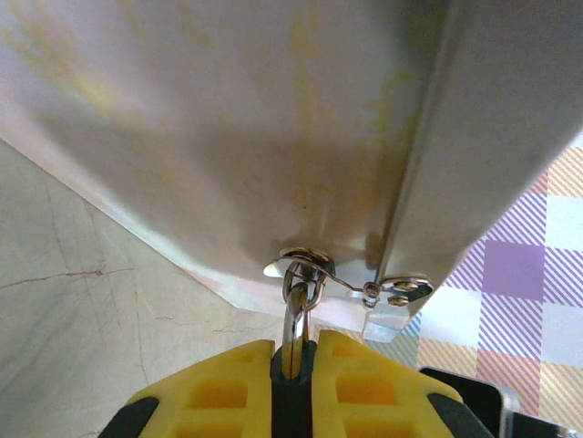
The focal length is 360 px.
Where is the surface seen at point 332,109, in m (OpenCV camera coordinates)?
(0.006, -0.014, 0.045)

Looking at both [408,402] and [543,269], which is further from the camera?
[543,269]

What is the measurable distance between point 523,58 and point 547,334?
0.661 metres

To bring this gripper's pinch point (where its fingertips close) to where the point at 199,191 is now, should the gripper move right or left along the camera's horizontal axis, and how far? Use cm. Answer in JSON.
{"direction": "left", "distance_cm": 1.8}

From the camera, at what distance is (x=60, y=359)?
0.278 feet

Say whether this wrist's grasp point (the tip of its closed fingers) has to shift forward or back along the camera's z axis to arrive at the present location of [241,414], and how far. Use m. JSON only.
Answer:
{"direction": "back", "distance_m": 0.035}

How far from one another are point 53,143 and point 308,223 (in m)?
0.050

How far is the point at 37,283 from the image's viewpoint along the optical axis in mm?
76

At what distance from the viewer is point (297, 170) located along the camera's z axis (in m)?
0.057

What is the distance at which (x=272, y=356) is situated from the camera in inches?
3.11

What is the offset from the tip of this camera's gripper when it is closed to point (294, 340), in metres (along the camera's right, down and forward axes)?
(0.001, -0.009, -0.016)

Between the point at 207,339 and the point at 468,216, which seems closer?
the point at 468,216

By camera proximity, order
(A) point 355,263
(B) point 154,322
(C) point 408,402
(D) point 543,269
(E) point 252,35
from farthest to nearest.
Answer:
(D) point 543,269
(B) point 154,322
(A) point 355,263
(C) point 408,402
(E) point 252,35

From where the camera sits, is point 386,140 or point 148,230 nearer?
point 386,140

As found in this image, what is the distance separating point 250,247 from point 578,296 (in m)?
0.655

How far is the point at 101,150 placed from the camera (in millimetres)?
65

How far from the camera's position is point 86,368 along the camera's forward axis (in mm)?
93

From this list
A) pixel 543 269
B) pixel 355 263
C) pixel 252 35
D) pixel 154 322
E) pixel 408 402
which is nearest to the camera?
pixel 252 35

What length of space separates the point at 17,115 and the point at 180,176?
1.13 inches

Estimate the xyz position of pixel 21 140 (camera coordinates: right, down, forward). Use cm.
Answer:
(-5.2, -1.6, 6.9)

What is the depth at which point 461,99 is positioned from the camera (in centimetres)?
3.9

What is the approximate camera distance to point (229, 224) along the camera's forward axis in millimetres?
83

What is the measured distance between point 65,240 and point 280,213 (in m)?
0.051

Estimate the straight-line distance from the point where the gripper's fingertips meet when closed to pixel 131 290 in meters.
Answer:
0.052

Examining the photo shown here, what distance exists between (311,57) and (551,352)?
2.211 feet

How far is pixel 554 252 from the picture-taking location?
1.857 feet

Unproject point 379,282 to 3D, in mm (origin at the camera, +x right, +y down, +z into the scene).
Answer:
(23, 15, 89)
